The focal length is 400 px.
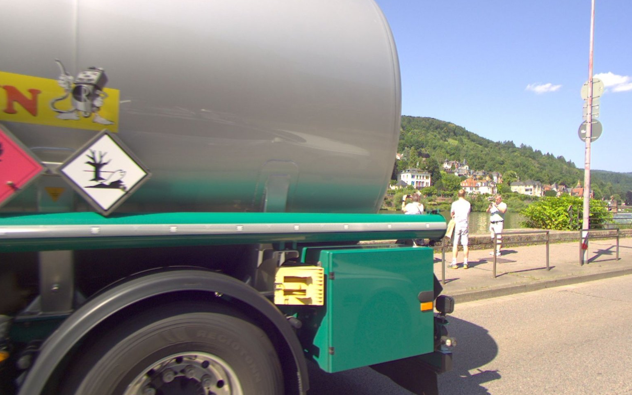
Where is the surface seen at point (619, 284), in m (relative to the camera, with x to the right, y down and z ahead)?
(6.06, 1.68, 7.75)

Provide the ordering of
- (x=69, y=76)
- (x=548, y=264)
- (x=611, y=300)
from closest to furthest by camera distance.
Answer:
(x=69, y=76)
(x=611, y=300)
(x=548, y=264)

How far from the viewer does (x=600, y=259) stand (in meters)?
10.2

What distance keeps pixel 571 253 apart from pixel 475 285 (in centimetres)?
622

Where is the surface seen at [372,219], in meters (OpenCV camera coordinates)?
(0.34, 0.13, 2.39)

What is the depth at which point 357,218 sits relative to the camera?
7.83 feet

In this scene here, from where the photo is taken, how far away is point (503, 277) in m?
7.82

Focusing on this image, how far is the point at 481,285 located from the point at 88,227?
22.0 feet

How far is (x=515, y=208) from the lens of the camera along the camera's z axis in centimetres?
2057

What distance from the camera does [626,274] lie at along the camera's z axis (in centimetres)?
895

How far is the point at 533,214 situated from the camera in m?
20.3

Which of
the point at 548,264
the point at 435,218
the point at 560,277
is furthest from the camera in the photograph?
the point at 548,264

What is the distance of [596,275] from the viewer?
28.8ft

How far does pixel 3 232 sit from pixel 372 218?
5.75 ft

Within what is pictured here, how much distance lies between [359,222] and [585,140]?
414 inches

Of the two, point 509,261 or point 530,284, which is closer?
point 530,284

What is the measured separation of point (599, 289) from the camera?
7.18m

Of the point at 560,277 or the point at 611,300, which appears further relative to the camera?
the point at 560,277

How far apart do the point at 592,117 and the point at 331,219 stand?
10.8m

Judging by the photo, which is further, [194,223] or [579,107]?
[579,107]

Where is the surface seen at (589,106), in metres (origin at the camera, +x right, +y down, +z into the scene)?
(7.14, -2.27, 10.23)

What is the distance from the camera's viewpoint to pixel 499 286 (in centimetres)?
731
